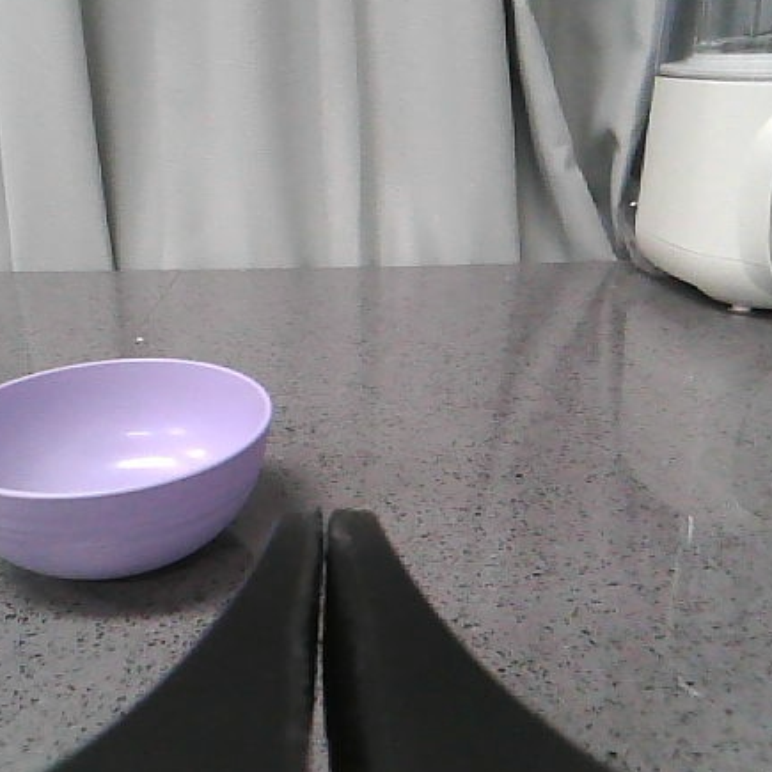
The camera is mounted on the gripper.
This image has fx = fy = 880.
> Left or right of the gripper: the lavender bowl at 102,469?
Easy: left.
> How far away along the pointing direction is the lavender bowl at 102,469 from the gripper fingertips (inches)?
Around 10 in forward.
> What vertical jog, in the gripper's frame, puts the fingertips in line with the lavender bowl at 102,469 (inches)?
You'd move 5 in down.
